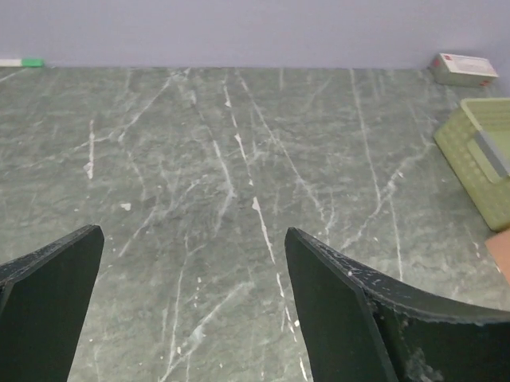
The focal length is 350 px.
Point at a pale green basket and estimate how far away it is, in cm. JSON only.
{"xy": [492, 177], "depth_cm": 50.7}
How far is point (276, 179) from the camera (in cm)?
51.4
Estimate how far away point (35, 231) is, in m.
0.42
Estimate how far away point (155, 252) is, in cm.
42.8
